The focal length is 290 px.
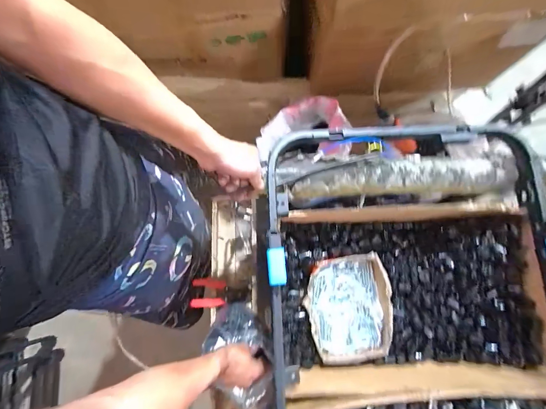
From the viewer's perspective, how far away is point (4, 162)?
220 mm

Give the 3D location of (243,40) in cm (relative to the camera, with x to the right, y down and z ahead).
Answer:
(-7.0, -38.7, 68.6)

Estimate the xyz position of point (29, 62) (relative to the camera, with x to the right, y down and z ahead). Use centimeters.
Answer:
(-24.6, -14.4, 29.4)

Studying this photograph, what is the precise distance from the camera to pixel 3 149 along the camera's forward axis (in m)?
0.219

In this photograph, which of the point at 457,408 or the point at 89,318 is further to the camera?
the point at 89,318

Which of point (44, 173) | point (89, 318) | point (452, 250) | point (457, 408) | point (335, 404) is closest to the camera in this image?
point (44, 173)

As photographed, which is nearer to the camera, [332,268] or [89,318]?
[332,268]

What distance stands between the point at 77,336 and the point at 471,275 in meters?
1.805

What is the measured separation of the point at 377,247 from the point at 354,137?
251 mm

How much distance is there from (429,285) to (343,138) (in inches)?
14.94

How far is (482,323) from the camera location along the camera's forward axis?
591 millimetres

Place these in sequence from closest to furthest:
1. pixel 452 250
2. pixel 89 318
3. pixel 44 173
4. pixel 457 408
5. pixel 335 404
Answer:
pixel 44 173
pixel 335 404
pixel 457 408
pixel 452 250
pixel 89 318

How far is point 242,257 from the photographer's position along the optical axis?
0.835 m

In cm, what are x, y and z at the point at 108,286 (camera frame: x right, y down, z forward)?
(-25.2, 12.6, 44.5)

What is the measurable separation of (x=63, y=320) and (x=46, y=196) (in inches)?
66.87

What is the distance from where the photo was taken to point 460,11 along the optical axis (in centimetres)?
56.3

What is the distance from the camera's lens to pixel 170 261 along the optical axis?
1.832ft

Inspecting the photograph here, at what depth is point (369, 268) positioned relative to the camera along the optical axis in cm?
60.7

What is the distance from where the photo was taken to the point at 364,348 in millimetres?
585

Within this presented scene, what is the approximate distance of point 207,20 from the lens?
621mm

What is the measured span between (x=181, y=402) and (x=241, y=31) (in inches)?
28.52

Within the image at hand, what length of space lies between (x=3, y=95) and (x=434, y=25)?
2.310 feet

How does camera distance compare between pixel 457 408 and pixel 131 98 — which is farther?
pixel 457 408
